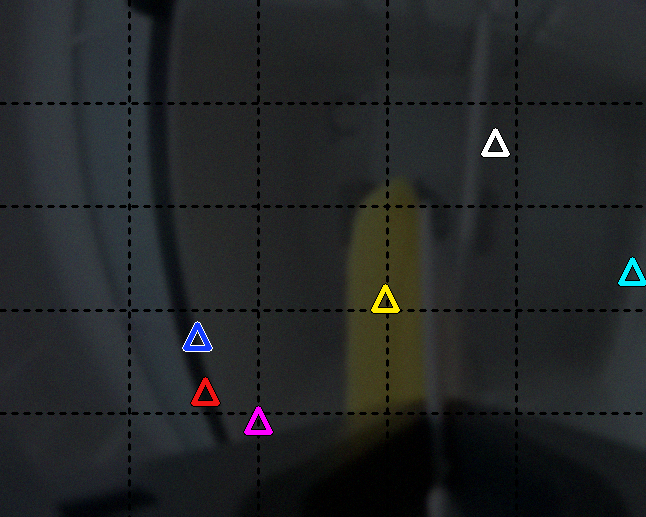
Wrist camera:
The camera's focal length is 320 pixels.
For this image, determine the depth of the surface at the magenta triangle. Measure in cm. 30.4 centimeters
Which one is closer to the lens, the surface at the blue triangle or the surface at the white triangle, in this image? The surface at the blue triangle
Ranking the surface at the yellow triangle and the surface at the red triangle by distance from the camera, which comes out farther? The surface at the red triangle
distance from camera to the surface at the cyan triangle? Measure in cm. 23.2 centimeters
